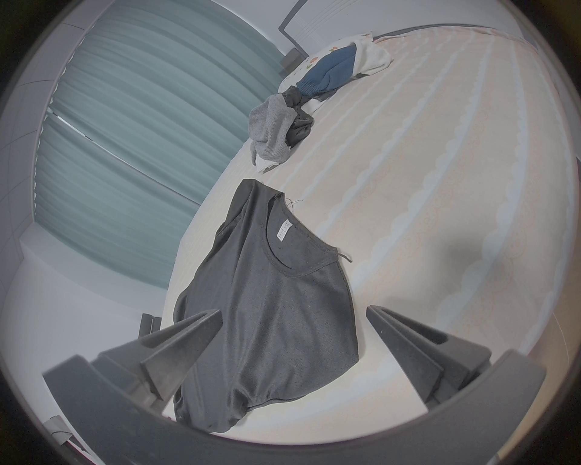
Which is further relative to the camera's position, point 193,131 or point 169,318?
point 193,131

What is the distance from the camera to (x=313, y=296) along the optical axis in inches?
6.10

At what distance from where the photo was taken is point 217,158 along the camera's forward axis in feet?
4.35

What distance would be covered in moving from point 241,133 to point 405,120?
1485 mm

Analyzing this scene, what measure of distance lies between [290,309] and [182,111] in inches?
65.75

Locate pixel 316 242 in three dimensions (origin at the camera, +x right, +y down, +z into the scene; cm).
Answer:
(3.3, 1.1, 18.9)

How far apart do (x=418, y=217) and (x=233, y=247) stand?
329 mm

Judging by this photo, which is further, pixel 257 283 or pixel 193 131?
pixel 193 131

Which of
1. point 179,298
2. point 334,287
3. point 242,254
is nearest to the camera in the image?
point 334,287

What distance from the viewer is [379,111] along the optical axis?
0.657 ft

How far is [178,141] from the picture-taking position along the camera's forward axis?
1.10 metres

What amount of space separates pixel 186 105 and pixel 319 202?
1585 millimetres

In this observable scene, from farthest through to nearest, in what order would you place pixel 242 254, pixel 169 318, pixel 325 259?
pixel 169 318, pixel 242 254, pixel 325 259

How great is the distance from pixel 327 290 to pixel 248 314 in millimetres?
131

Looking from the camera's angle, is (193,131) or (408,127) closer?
(408,127)

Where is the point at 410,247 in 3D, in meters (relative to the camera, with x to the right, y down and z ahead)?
(0.102, 0.012, 0.111)

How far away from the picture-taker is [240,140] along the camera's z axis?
1.30 meters

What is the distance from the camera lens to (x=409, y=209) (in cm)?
12.3

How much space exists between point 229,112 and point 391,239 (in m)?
1.60

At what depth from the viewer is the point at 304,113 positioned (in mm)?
370

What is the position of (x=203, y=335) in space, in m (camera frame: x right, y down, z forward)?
(-0.046, 0.055, 0.068)

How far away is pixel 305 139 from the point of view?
0.34 metres

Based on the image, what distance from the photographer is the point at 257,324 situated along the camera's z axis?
7.10 inches
